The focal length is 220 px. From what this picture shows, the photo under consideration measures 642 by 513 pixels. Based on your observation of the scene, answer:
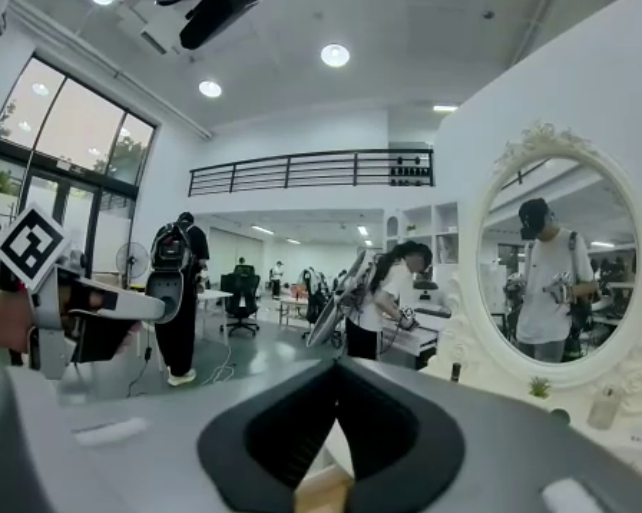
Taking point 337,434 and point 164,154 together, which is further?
point 164,154

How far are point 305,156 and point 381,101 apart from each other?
86.76 inches

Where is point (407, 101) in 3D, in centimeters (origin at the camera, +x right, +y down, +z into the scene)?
(192.7, -353.3, 403.2)

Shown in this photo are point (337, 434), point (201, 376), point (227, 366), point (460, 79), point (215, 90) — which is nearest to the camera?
point (337, 434)

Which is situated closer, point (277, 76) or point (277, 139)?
point (277, 76)

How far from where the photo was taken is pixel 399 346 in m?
1.563

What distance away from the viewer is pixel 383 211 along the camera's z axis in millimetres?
3945

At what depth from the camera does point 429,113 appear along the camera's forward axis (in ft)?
13.624

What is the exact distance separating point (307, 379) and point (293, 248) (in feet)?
18.599

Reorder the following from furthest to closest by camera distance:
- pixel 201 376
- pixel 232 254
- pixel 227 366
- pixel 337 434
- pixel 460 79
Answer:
pixel 232 254 → pixel 460 79 → pixel 227 366 → pixel 201 376 → pixel 337 434

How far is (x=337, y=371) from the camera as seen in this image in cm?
9.7

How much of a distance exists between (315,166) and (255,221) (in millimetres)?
2058

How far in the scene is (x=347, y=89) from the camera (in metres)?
4.038

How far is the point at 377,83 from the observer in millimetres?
3803

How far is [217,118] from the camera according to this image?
4.999 meters

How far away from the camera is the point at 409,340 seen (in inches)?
59.15

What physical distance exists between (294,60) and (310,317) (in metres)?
5.008

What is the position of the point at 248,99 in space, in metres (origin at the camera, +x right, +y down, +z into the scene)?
(-1.807, -3.787, 4.458)

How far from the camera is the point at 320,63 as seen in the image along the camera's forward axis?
3.540m

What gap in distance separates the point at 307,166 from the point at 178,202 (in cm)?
358.6

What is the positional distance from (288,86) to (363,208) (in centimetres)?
329.6

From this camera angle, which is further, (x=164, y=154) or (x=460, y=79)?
(x=164, y=154)

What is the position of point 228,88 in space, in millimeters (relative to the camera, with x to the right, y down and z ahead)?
(-2231, -3926, 4131)
